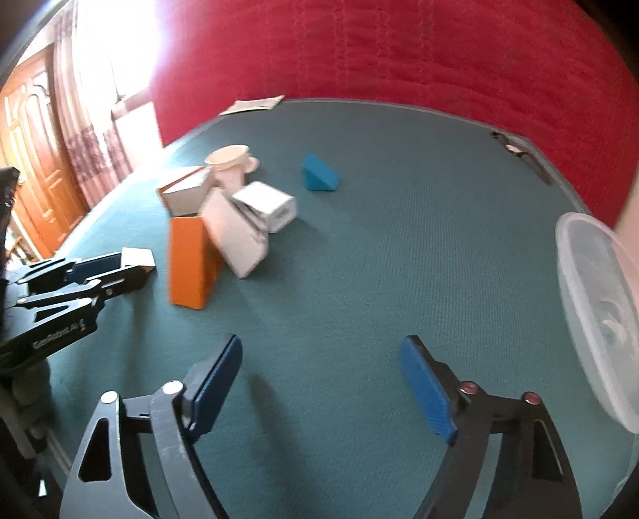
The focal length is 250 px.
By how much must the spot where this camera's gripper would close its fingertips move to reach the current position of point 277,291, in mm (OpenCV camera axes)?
(-28, -24, 25)

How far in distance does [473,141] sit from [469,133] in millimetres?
44

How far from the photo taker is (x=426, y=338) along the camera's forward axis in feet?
0.417

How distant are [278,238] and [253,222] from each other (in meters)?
0.034

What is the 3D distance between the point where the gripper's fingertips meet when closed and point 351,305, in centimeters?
2.9

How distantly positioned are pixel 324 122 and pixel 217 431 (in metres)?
0.428

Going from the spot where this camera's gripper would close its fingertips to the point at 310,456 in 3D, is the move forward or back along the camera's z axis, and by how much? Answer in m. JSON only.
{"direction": "back", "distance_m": 0.037}

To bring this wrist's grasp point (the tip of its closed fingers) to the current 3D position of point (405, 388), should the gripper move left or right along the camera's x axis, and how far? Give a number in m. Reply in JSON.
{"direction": "right", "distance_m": 0.042}

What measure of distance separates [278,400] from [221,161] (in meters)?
0.253

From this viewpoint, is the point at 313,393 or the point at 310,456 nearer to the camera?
the point at 310,456

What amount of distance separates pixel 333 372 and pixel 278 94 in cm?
67.6

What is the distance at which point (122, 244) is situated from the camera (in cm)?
20.1

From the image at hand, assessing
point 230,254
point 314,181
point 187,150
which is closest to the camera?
point 230,254

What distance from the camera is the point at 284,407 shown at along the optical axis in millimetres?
109

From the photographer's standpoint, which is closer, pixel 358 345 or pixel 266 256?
pixel 358 345

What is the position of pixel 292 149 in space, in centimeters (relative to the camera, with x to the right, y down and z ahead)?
(-3.6, -16.0, 29.3)

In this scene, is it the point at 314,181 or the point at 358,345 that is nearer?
the point at 358,345

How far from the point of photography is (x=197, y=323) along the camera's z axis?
0.142 metres

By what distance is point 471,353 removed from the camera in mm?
117

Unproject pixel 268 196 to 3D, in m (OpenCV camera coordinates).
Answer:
(-0.040, -0.059, 0.184)

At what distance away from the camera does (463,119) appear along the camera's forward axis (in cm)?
40.1

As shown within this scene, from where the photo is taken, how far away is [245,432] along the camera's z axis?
0.329 feet

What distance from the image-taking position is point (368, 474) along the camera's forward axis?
0.084 m

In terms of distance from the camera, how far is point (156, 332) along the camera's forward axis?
5.40 inches

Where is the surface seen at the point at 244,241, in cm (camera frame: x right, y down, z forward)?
(-4.8, -1.9, 15.1)

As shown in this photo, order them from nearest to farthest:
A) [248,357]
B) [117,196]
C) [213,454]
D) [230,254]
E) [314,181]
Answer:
[213,454] → [248,357] → [230,254] → [314,181] → [117,196]

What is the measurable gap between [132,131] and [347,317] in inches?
78.33
